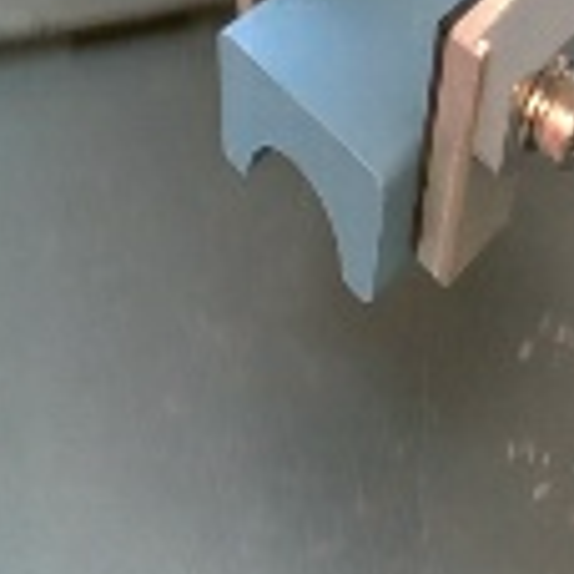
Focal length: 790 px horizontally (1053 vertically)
Operator: Depth reading at pixel (x=57, y=450) in inches?
Robot: approximately 6.8 inches
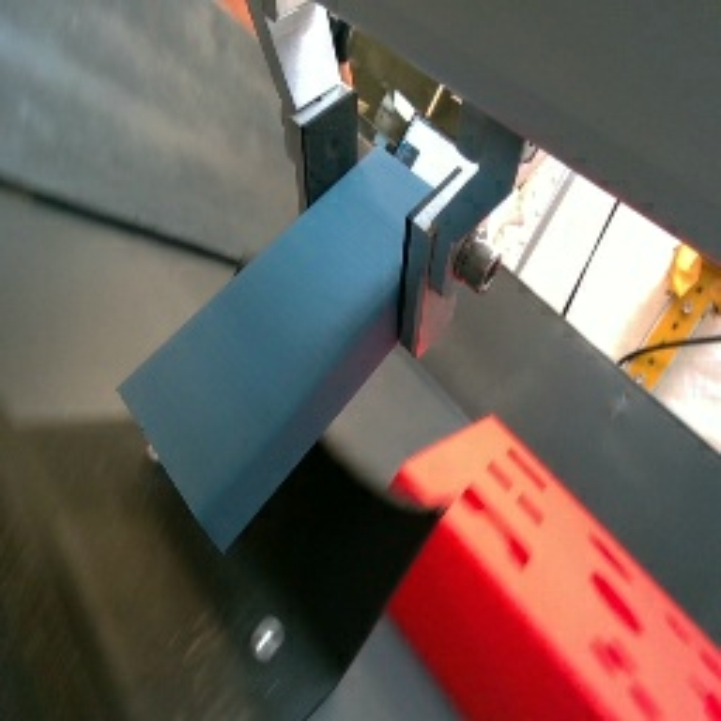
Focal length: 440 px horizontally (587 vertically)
Operator: Depth reading at pixel (x=584, y=671) in inches?
Robot: approximately 7.3 inches
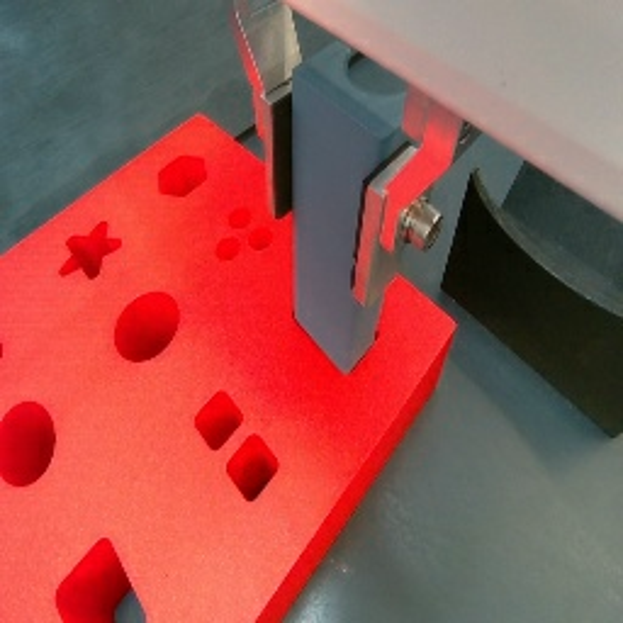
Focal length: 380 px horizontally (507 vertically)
Operator: Depth reading at pixel (x=171, y=217) in inches?
Robot: approximately 9.6 inches
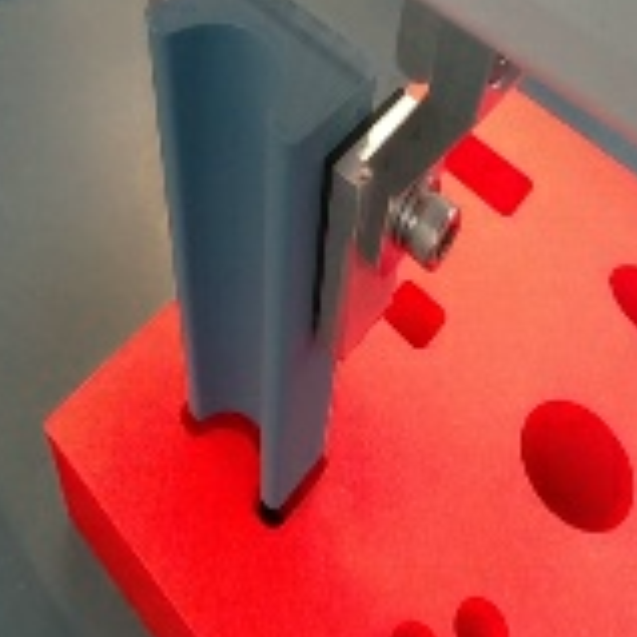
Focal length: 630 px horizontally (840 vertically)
Operator: Depth reading at pixel (x=546, y=378) in inches?
Robot: approximately 8.6 inches
